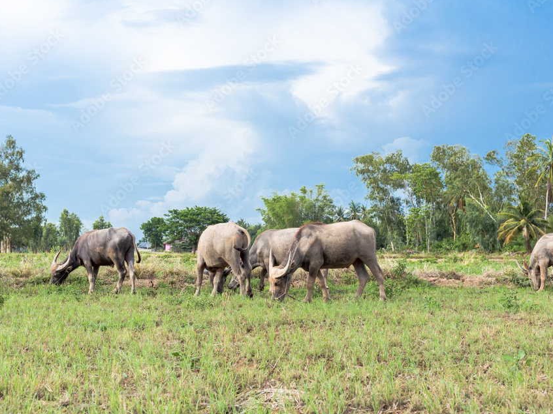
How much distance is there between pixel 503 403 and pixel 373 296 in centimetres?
675

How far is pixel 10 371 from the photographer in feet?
16.1

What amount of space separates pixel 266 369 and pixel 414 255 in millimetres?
38580

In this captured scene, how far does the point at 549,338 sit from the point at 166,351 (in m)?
5.25

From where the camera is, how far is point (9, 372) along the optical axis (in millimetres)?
4885

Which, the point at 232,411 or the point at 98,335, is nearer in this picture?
the point at 232,411

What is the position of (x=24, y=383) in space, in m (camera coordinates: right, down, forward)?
(-2.59, 1.82, 4.50)

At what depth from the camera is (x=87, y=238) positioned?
12898mm

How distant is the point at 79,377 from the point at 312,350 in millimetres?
2661

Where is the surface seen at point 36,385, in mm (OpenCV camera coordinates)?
(-2454, 1829, 4473)

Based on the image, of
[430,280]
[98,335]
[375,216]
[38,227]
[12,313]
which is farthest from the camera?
[375,216]

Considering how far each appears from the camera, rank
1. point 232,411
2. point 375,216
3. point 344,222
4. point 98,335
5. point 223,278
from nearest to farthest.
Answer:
point 232,411 < point 98,335 < point 344,222 < point 223,278 < point 375,216

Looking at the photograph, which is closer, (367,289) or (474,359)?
(474,359)

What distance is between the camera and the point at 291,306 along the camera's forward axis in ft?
29.3

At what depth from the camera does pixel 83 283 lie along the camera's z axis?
13.7m

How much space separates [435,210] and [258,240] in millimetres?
59423

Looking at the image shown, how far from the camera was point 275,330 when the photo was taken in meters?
6.74

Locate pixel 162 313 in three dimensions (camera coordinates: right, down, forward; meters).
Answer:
(-2.17, 2.03, 8.30)

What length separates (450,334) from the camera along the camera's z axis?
20.4 feet

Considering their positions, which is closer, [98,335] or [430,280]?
[98,335]

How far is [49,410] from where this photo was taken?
13.0 ft

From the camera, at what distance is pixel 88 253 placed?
501 inches

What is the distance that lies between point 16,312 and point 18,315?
0.48 meters
